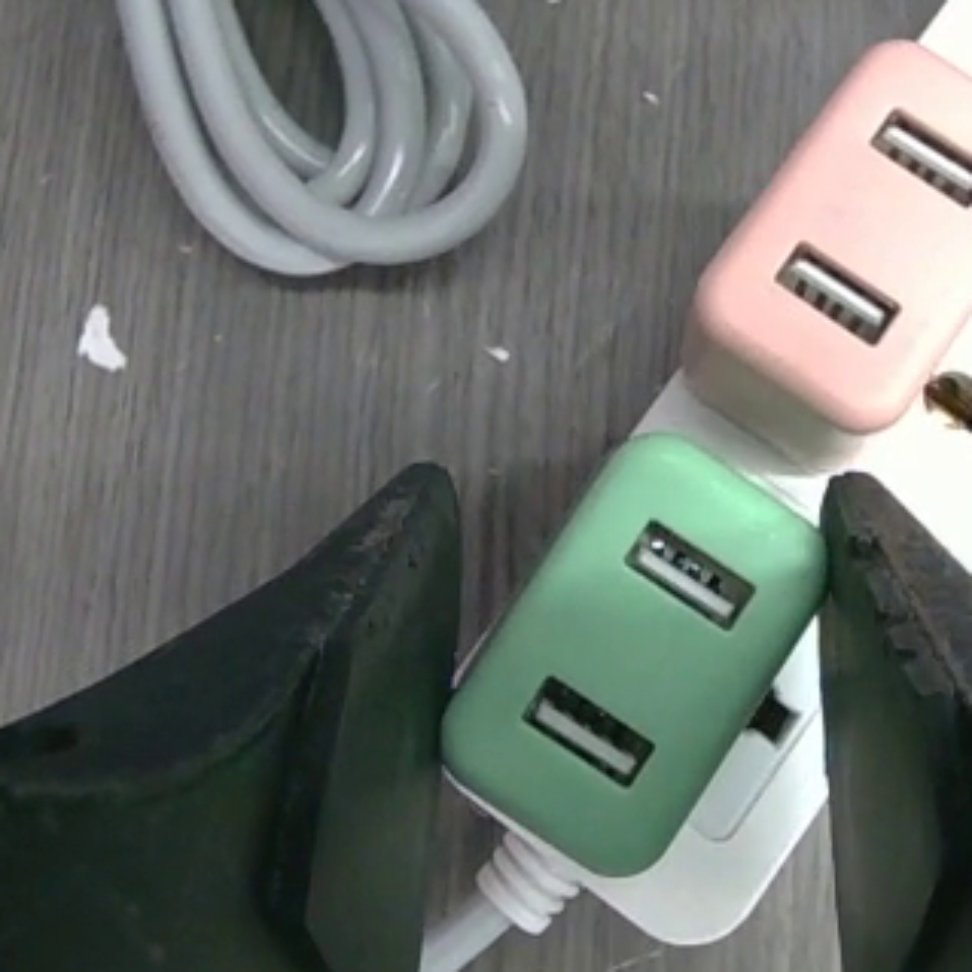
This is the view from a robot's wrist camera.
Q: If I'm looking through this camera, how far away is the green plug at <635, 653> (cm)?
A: About 12.8 cm from the camera.
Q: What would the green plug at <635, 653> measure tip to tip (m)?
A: Estimated 0.040 m.
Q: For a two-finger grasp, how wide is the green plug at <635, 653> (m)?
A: Just about 0.025 m.
